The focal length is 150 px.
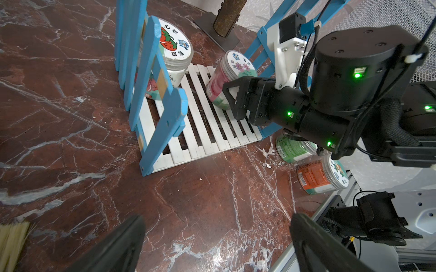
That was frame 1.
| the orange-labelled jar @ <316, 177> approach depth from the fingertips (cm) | 24.0 |
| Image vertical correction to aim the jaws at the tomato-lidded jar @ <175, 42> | up |
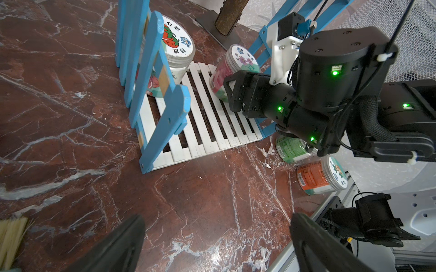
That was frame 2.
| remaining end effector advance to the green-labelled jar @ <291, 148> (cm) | 27.8 |
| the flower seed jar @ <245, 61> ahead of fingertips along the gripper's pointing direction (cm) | 28.3 |
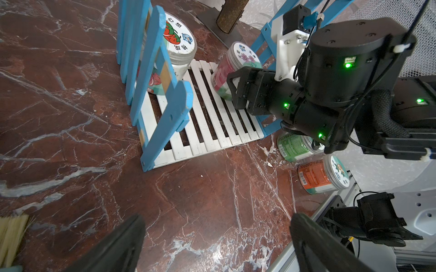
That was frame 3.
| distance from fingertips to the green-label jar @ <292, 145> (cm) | 35.9 |
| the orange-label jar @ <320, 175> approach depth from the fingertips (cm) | 23.4 |
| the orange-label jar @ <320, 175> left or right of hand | right |
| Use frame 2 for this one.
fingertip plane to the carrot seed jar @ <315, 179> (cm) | 23.8 |
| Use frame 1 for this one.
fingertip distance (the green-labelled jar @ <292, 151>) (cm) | 36.2 |
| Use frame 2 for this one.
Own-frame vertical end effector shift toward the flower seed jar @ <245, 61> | up |
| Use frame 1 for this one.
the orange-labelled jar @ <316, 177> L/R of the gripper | right |
